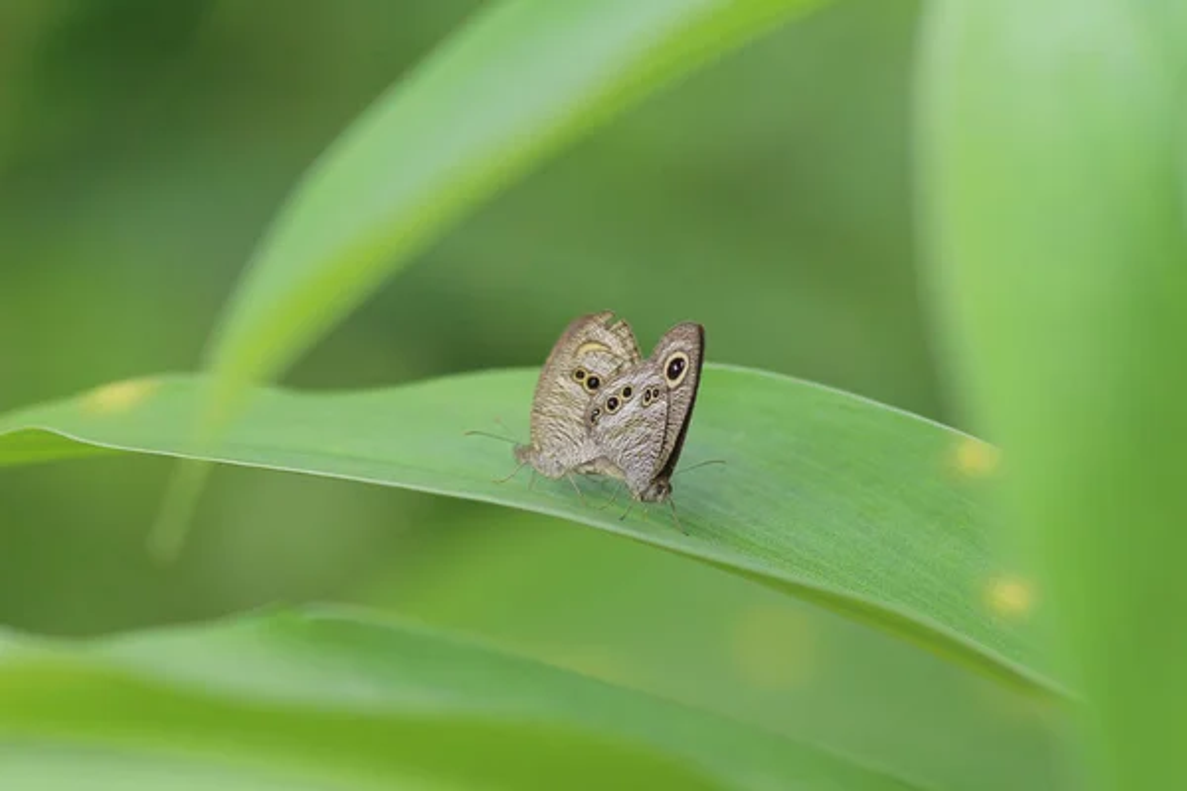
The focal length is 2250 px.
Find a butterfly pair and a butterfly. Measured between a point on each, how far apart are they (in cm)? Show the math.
Butterfly pair: at (616, 406), depth ≈ 26.2 cm
Butterfly: at (649, 414), depth ≈ 24.9 cm
Difference in the image plane ≈ 0.4 cm
Depth difference = 26.2 - 24.9 = 1.3 cm
Distance = sqrt(difference in the image plane^2 + depth difference^2) = sqrt(0.4^2 + 1.3^2) = 1.4 cm
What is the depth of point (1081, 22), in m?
0.145
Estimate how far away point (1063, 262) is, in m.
0.142
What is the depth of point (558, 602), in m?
0.372
